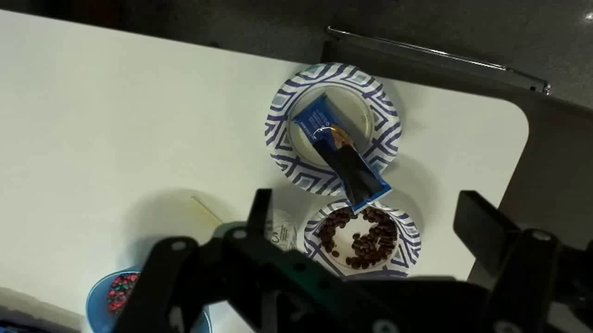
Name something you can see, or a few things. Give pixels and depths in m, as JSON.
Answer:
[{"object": "round paper plate", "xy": [388, 117], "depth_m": 0.362}]

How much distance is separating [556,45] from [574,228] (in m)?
0.579

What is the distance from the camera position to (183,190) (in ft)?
1.513

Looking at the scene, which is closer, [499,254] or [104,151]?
[499,254]

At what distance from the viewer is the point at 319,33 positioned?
107.9 cm

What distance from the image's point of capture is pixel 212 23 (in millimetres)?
1096

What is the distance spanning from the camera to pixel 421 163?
16.29 inches

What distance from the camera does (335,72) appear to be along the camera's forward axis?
0.348 m

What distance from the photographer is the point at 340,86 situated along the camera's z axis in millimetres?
381

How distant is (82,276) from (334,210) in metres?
0.423

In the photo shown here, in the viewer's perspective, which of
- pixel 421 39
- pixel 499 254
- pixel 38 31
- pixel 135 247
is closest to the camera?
pixel 499 254

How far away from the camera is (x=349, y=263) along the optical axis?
0.463 meters

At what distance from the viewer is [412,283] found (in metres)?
0.095

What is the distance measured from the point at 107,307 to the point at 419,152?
0.491m

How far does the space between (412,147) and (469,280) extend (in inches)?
8.32

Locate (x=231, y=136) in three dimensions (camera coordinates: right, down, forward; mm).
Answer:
(-84, -39, 425)

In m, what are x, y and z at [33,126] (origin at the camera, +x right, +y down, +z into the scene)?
(-0.347, -0.055, 0.445)

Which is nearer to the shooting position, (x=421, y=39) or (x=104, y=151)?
(x=104, y=151)
